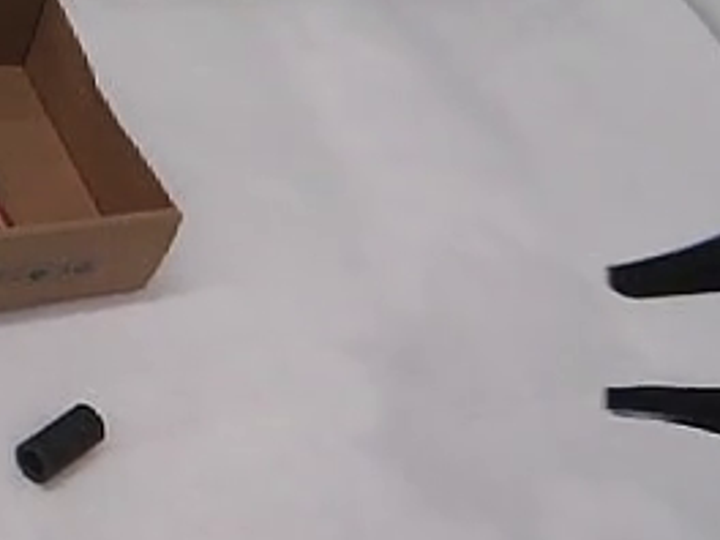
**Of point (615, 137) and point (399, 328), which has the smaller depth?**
Point (399, 328).

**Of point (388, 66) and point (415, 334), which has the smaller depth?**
Point (415, 334).

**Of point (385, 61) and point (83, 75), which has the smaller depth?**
Point (83, 75).

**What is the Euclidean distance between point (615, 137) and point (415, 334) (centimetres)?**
About 26.7 cm.

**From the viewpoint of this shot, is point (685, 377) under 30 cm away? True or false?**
False.

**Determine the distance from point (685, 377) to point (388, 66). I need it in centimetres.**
About 24.7 cm.

